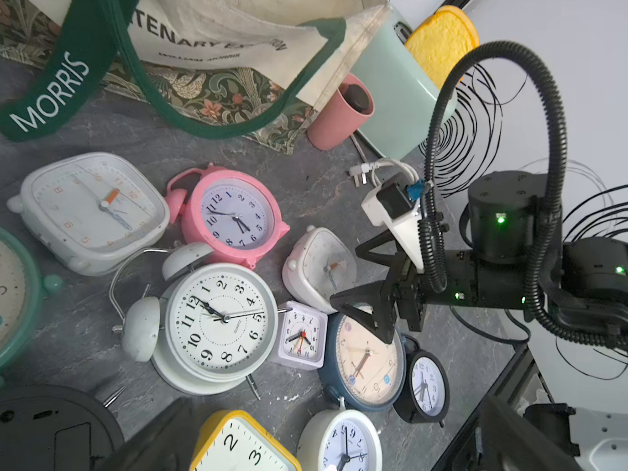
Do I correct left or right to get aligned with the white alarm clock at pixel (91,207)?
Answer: left
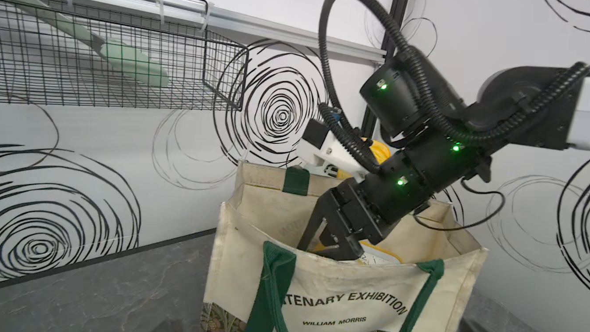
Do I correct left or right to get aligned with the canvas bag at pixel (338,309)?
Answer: right
